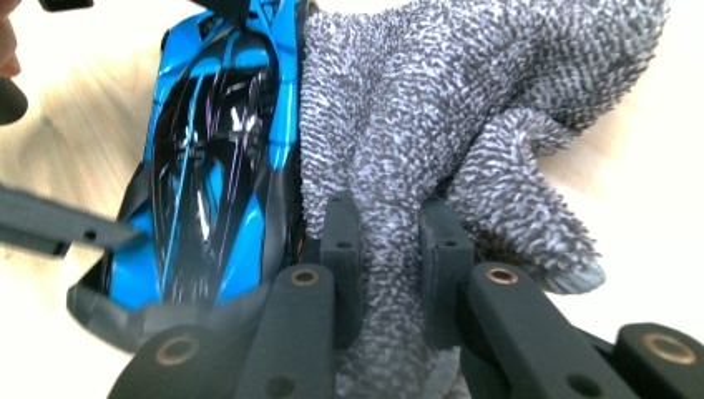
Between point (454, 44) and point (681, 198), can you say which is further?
point (681, 198)

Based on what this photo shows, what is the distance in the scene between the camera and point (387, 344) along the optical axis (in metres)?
0.072

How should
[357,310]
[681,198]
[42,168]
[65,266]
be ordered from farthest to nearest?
[42,168] > [65,266] > [681,198] > [357,310]

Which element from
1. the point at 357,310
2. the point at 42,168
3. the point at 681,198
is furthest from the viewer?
the point at 42,168

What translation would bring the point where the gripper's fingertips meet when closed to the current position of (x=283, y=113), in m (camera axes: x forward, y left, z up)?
(0.011, 0.032, 0.036)

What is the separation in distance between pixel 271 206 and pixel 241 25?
0.086 m

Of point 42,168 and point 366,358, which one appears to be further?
point 42,168

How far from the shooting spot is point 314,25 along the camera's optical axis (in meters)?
0.134

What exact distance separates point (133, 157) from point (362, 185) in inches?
5.34

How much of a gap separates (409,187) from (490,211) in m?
0.018

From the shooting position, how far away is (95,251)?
0.154 metres

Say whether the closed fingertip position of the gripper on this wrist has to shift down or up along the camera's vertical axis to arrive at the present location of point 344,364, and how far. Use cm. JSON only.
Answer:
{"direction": "down", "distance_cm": 2.6}

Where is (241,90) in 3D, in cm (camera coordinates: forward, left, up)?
(12.3, 3.7, 3.7)

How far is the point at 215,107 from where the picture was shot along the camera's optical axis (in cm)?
12.0

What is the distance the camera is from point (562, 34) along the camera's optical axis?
0.259ft

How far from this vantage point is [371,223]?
7.8 centimetres

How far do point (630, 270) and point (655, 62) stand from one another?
0.239 ft

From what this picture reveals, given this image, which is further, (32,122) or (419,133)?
(32,122)

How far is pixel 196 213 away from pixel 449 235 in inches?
3.13

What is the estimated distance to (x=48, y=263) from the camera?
0.158 metres

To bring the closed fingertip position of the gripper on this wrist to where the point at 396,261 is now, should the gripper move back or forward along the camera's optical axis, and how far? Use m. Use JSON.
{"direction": "back", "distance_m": 0.037}

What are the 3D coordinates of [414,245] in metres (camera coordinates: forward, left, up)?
(0.077, -0.013, -0.010)

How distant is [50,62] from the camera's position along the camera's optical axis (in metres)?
0.211

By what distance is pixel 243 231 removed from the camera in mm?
107

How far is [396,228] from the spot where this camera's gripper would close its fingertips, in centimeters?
3.6

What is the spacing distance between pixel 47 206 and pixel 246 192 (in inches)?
1.96

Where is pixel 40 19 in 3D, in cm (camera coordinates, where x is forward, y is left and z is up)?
(23.1, 20.0, 11.6)
